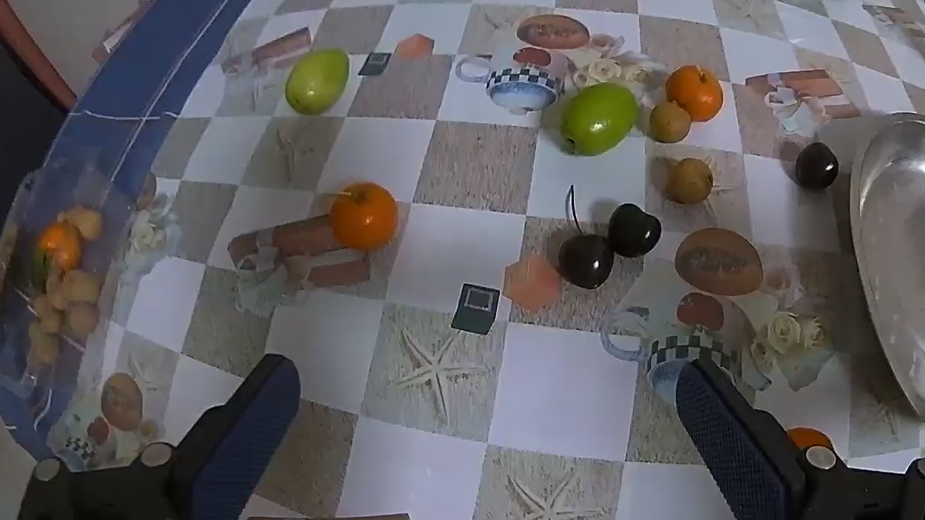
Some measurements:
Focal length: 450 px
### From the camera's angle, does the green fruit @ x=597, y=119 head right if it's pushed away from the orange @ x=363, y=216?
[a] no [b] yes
b

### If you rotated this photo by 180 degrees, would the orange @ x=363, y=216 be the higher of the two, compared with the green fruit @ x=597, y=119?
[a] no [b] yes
b

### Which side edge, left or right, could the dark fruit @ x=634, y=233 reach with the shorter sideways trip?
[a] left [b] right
b

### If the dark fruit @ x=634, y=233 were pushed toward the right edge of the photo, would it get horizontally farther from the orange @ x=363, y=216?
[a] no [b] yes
b

